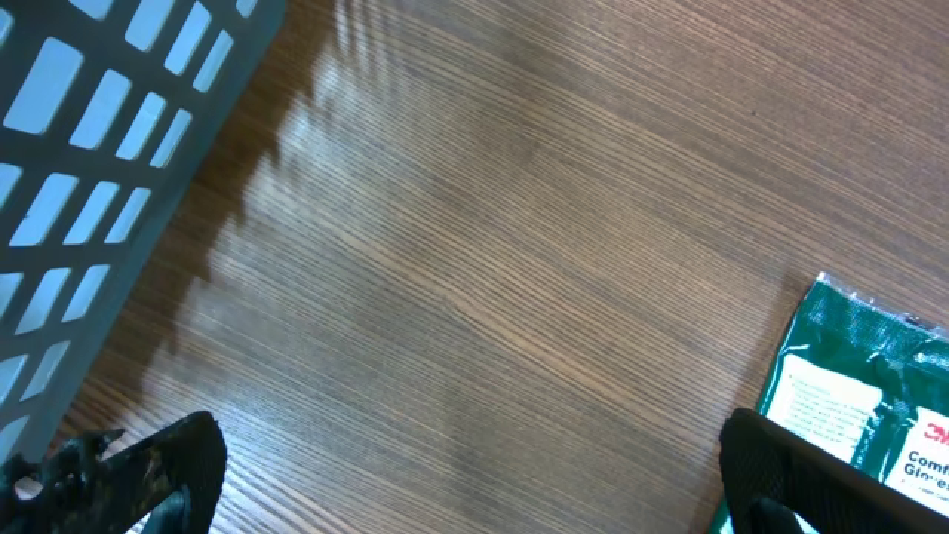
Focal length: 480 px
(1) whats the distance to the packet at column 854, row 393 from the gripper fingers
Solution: 25.2 cm.
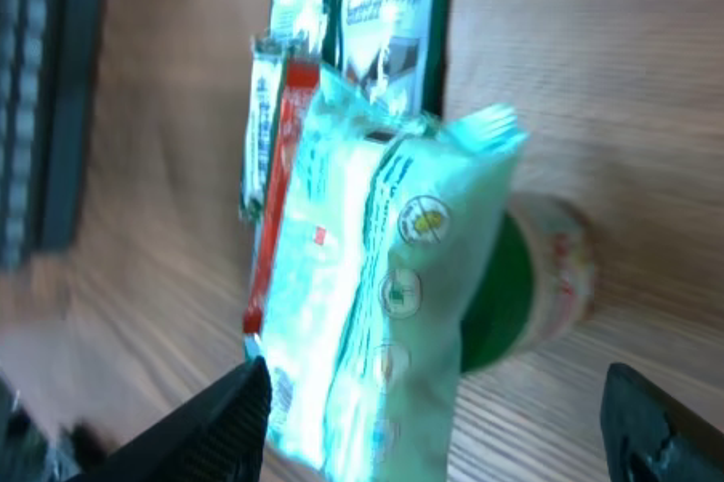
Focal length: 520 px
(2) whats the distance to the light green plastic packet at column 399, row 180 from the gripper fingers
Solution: 4.8 cm.
